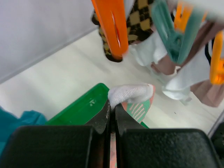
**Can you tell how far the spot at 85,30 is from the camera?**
75.4 cm

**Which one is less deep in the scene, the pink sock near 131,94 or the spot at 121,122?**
the spot at 121,122

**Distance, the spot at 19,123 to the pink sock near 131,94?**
43.8 cm

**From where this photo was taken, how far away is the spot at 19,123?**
42.3 cm

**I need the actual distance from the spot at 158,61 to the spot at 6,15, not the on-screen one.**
52.7 cm

